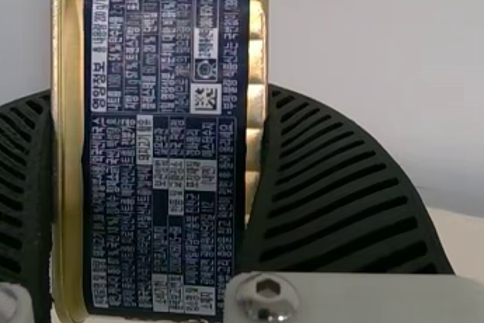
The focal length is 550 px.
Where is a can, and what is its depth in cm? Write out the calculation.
Position in the image: (159, 34)
Opposite edges: (55, 136), (261, 136)
Apparent span = 261 − 55 = 206 px
Real span ≈ 4.4 cm
Distance = focal length × real span / apparent span = 550 × 4.4 / 206 = 11.7 cm
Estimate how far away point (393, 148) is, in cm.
61.7
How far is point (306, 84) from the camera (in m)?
0.571
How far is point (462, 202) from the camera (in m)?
0.660
